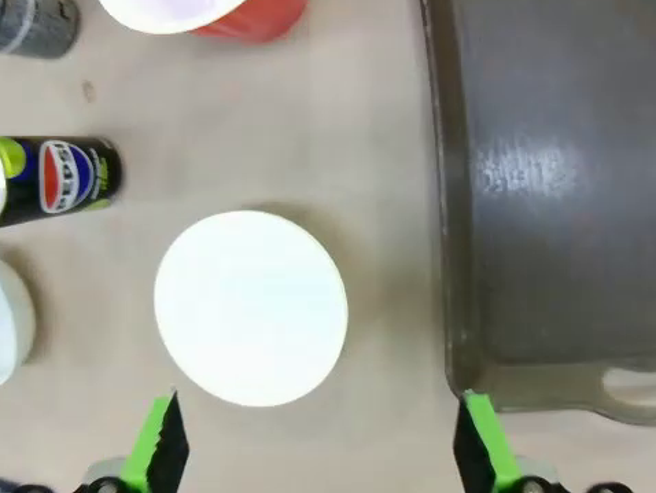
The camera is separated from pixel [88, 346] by 35.1 cm.
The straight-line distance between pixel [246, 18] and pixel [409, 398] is 24.2 cm.
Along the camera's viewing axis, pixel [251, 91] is 29.1 cm out.
